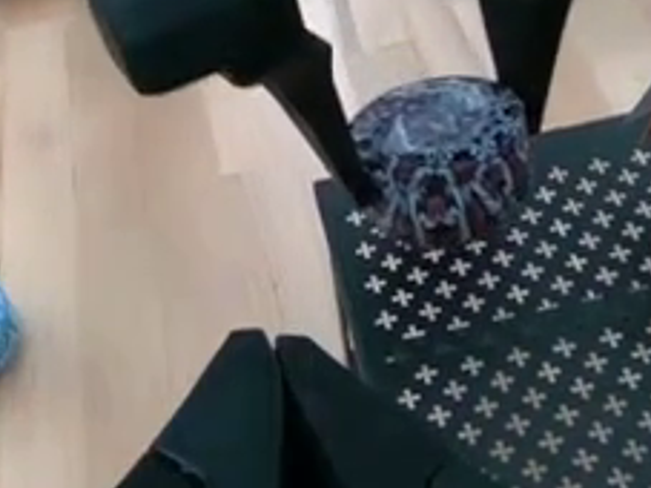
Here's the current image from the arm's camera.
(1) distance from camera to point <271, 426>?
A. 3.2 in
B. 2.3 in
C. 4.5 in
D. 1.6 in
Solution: A
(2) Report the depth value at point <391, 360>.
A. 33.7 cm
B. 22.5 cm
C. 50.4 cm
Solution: A
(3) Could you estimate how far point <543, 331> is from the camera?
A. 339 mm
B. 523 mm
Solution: A
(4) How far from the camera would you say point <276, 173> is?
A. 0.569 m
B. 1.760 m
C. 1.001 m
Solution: A
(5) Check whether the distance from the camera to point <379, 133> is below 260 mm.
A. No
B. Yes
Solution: A
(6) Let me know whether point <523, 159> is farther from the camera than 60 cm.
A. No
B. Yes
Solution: A
